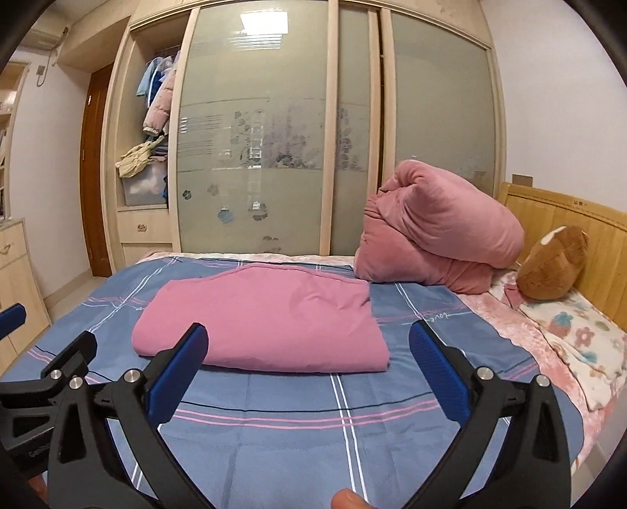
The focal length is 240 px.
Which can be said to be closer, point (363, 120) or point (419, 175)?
point (419, 175)

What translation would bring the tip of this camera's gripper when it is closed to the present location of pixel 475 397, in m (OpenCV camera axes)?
(0.056, 0.012, -0.072)

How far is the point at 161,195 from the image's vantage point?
3.636 ft

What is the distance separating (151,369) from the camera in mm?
70

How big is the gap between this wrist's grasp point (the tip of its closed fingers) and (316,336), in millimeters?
343

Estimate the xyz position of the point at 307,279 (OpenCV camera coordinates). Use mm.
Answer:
(-5, 61, 611)

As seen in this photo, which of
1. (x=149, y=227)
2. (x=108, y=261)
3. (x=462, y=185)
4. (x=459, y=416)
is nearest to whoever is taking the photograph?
(x=459, y=416)

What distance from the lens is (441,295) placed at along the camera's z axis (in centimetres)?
74.3

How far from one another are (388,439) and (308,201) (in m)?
1.006

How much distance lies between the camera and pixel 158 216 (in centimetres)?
112.5

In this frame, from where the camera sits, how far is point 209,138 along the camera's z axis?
0.979 m

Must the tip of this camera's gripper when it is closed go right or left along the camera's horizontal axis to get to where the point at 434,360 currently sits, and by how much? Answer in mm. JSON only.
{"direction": "right", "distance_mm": 53}

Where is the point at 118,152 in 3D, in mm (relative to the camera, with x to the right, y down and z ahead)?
(-1145, -620, 1009)

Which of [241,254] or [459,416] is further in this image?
[241,254]

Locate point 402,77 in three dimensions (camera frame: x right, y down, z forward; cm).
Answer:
(47.5, -91.3, 91.6)

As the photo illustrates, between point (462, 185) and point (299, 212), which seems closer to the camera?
point (462, 185)

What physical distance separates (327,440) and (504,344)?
0.535m

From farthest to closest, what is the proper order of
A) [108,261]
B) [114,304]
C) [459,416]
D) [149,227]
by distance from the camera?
[108,261]
[149,227]
[114,304]
[459,416]

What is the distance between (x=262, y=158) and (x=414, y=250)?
76.8cm

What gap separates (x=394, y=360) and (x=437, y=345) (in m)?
0.450

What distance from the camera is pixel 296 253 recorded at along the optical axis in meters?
1.204

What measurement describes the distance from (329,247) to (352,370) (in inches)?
31.50

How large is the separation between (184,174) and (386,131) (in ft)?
3.315

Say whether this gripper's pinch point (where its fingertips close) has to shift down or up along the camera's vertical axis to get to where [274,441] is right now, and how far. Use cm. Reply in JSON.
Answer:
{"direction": "down", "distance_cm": 24.6}

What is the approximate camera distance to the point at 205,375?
0.400m

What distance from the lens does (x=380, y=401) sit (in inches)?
14.63

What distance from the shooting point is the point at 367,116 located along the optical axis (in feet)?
3.354
